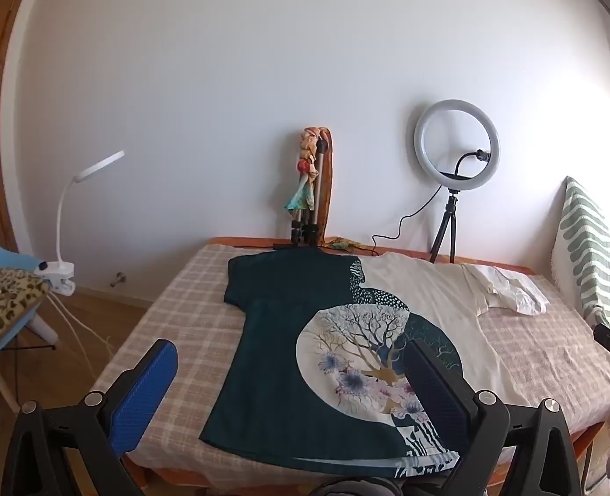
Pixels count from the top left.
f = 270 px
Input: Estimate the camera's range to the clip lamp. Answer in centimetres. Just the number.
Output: 40.7
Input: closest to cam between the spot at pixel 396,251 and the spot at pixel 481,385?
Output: spot at pixel 481,385
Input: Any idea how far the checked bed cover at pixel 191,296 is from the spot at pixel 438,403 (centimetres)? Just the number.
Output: 51.4
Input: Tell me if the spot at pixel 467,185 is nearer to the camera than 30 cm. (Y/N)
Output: N
